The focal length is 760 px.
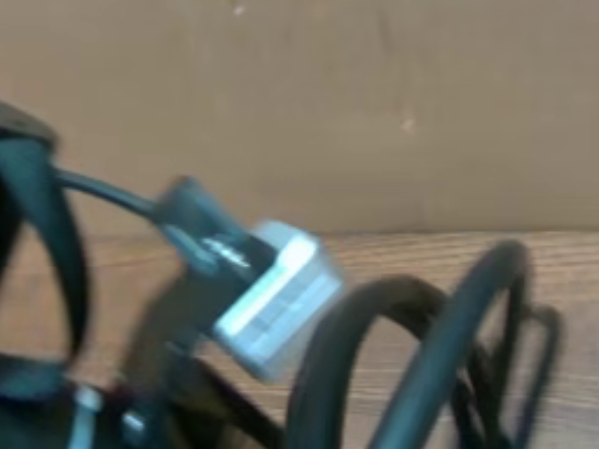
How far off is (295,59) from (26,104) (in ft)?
0.822

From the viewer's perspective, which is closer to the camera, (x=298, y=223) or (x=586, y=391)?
(x=586, y=391)

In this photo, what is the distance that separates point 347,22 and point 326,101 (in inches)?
2.82

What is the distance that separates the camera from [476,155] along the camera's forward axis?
22.42 inches

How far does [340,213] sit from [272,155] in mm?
80

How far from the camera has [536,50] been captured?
49.5 centimetres

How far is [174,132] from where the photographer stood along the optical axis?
0.630m

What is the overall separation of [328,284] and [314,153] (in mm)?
382

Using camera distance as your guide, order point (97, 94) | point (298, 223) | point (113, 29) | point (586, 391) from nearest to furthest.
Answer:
point (586, 391), point (113, 29), point (97, 94), point (298, 223)

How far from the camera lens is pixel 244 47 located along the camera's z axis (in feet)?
1.809

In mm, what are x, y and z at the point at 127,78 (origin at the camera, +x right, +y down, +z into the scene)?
(-135, -115, 599)

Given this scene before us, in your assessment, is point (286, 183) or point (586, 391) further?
point (286, 183)

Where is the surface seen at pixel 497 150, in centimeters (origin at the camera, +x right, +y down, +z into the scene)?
(14.6, -5.5, 56.3)

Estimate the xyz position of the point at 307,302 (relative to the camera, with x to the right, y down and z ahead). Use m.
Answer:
(0.002, 0.023, 0.227)

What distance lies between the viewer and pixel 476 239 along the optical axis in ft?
2.028

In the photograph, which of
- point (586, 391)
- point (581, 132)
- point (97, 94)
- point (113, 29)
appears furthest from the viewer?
point (97, 94)

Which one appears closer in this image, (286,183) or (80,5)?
(80,5)

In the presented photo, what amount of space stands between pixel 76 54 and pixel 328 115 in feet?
0.667

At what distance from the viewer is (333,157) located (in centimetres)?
60.6

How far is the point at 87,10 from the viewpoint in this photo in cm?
56.1

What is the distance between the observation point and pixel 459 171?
585 millimetres

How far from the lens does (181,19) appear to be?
0.546 meters

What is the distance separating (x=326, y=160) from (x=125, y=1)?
0.193 m
